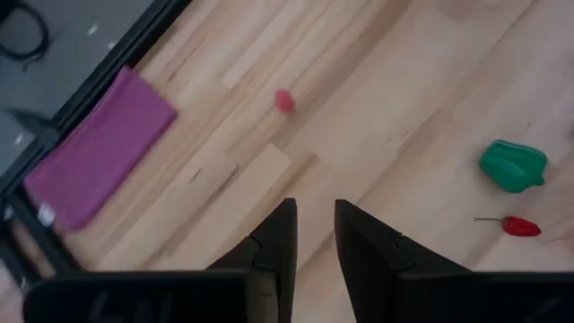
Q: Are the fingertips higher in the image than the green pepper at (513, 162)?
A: nope
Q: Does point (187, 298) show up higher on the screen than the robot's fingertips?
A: nope
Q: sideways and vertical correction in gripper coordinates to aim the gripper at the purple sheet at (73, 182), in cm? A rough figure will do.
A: 32 cm to the left / 11 cm down
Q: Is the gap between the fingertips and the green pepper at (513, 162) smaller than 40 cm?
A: yep
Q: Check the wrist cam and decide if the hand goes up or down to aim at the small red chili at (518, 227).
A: down
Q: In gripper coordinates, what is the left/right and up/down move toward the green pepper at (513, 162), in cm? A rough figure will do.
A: 21 cm to the right / 4 cm down
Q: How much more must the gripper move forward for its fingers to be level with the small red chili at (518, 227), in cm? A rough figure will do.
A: approximately 16 cm
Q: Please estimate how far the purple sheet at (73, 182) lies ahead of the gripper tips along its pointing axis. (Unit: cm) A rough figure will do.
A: approximately 28 cm
